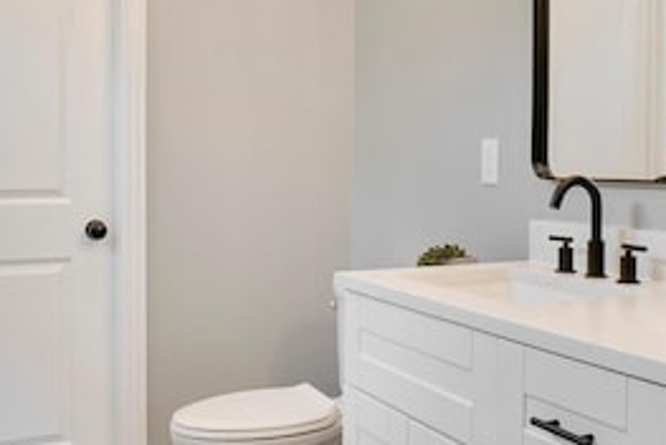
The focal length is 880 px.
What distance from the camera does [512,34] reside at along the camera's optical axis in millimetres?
2269

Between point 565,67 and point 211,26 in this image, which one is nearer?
point 565,67

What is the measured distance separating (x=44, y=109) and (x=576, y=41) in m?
1.70

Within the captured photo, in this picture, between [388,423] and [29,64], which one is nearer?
[388,423]

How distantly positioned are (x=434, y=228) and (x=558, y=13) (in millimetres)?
822

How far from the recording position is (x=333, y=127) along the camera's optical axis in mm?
3187

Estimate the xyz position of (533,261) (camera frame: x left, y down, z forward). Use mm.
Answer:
(-497, 95, 2140)

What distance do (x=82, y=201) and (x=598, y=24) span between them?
69.3 inches

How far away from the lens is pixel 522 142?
224 centimetres

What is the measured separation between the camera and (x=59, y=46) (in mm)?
2868

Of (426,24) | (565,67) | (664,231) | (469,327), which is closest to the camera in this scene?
(469,327)

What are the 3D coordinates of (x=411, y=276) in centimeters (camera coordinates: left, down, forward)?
(-18, 12, 192)

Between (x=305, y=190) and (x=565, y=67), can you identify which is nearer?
(x=565, y=67)

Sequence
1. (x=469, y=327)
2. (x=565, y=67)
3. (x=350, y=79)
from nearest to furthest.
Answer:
1. (x=469, y=327)
2. (x=565, y=67)
3. (x=350, y=79)

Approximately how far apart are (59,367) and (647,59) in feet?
6.80

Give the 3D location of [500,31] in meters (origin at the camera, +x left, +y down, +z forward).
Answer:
(-0.46, -0.52, 2.32)

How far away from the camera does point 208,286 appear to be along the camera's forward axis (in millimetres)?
3050

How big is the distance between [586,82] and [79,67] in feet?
5.50

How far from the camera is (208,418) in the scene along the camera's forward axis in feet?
7.97

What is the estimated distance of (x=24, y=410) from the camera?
2903 millimetres

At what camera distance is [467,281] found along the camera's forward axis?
6.39 ft

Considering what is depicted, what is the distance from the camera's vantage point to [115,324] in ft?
9.75

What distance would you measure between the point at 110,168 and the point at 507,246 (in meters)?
1.37
